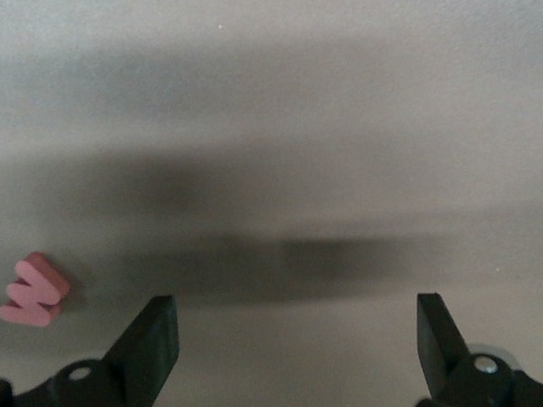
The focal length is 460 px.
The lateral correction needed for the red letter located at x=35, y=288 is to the left.
